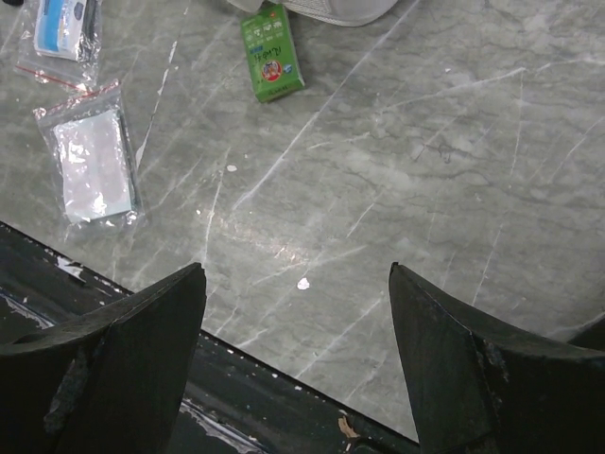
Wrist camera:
**Question:** Please compare the table seen at [425, 189] and pixel [146, 19] and say which is nearer to the camera.
1) the table seen at [425, 189]
2) pixel [146, 19]
**Answer:** 1

**Question:** What's the range from the camera to pixel [524, 303]?
1) 7.2 cm
2) 3.9 cm
3) 24.4 cm
4) 13.2 cm
**Answer:** 3

**Question:** How far are the table seen at [425, 189] and pixel [190, 120] from each other?
1) 6.8 cm
2) 19.3 cm
3) 32.4 cm
4) 11.4 cm
**Answer:** 2

**Question:** In terms of distance from the camera, does pixel [416, 346] exceed pixel [142, 149]?
1) No
2) Yes
**Answer:** 1

**Question:** How far into the scene is pixel [317, 207], counting from the camera?
1) 19.4 cm
2) 27.7 cm
3) 39.6 cm
4) 13.6 cm
**Answer:** 2

**Question:** what is distance of pixel [190, 120] to the camera
1) 30.1 cm
2) 19.2 cm
3) 47.5 cm
**Answer:** 1

